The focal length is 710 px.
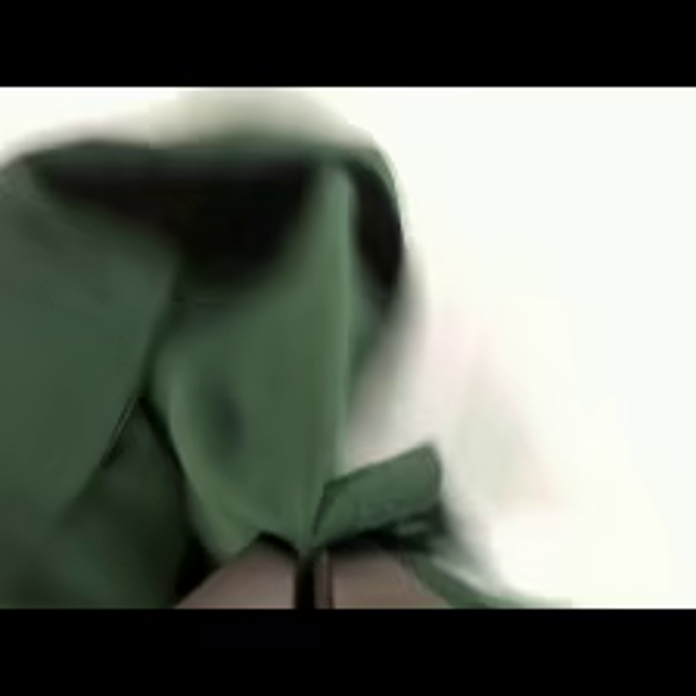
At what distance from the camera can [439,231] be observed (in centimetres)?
38.4

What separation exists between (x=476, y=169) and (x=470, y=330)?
0.276 feet

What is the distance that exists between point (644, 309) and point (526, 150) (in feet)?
0.319

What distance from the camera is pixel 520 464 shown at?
38.3 cm

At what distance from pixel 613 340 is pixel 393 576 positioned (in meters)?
0.254

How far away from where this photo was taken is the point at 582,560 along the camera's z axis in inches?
14.68

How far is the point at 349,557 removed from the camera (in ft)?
0.513

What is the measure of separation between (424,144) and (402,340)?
0.350 ft

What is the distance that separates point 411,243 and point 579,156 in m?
0.095

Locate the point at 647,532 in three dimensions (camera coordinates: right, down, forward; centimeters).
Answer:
(17.3, 7.3, 35.7)

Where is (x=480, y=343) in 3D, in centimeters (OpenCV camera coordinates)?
(9.6, -2.3, 38.5)

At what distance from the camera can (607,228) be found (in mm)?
342

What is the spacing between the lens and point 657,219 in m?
0.333

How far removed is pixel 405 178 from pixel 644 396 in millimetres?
168

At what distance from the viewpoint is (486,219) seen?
37.0cm

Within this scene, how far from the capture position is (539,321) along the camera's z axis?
14.47 inches

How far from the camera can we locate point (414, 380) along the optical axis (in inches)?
15.96

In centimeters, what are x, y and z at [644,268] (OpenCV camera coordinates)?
(16.2, -5.6, 33.8)
